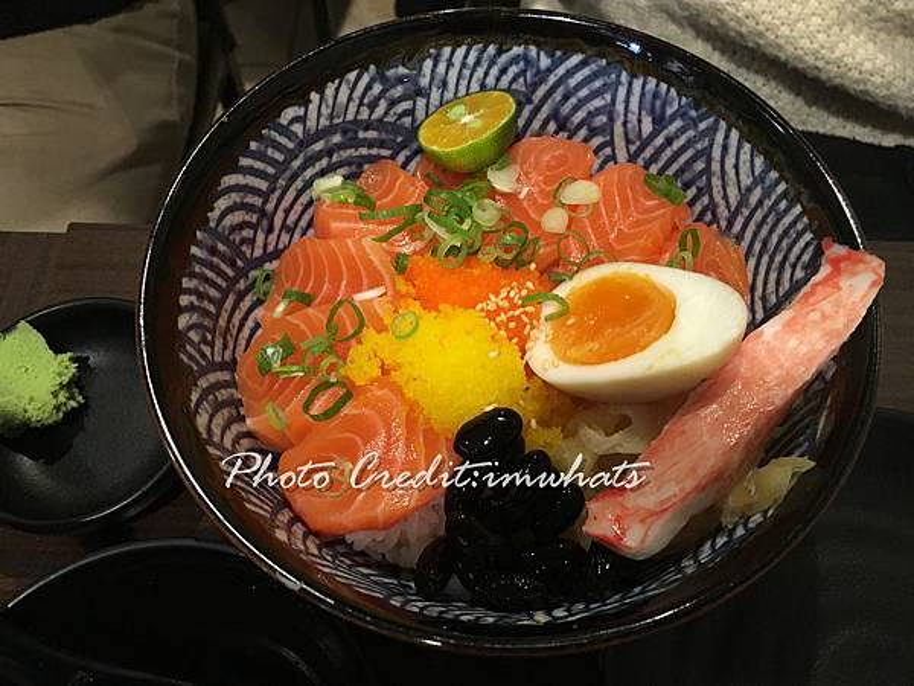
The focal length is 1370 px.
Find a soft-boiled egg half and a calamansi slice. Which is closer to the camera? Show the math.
Soft-boiled egg half: at (637, 333), depth: about 34.1 cm
Calamansi slice: at (469, 130), depth: about 37.9 cm
Compare the depths: 34.1 < 37.9
Answer: soft-boiled egg half
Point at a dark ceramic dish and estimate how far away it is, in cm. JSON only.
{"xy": [384, 119], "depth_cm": 38.7}
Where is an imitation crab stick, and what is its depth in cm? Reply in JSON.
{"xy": [736, 410], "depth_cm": 32.2}
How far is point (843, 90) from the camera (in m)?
0.485
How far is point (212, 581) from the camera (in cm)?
34.2
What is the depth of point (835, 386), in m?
0.322
